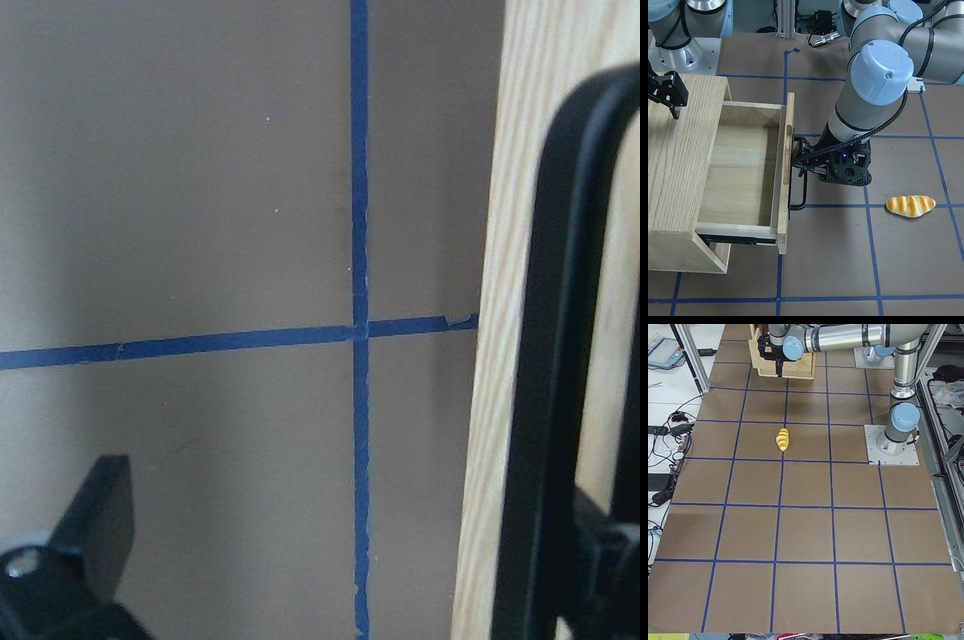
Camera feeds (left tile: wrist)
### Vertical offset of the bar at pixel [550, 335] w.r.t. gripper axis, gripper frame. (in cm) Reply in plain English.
A correction of 4.6 cm up.

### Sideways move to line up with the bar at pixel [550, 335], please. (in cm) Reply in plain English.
Approximately 3.6 cm right.

